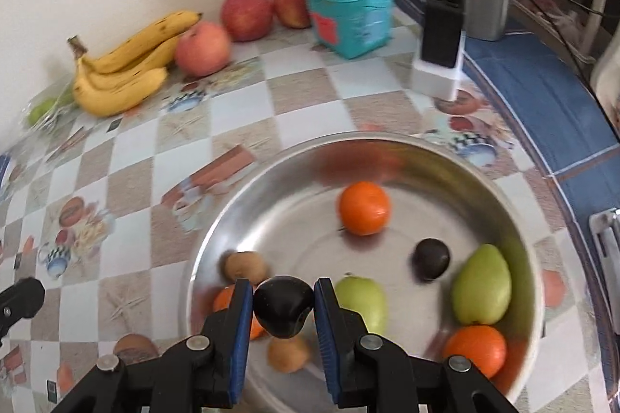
Vertical direction only, in the image: which way is the green fruit located at (483, 283) from the orange located at (365, 203), up or down?
a. up
b. down
b.

Is the orange located at (365, 203) too wide for a parallel gripper with a 2 inches stroke?
a. No
b. Yes
a.

Given the orange located at (365, 203), is the green fruit located at (483, 283) left or right of it in the image?
a. left
b. right
b.

